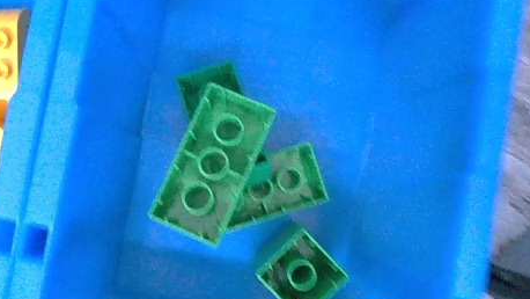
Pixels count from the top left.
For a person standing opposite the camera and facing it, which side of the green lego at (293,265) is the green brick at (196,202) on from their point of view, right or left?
Right
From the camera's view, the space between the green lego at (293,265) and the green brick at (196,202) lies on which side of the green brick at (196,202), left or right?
Right
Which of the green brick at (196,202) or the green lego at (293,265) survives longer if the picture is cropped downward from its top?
The green lego
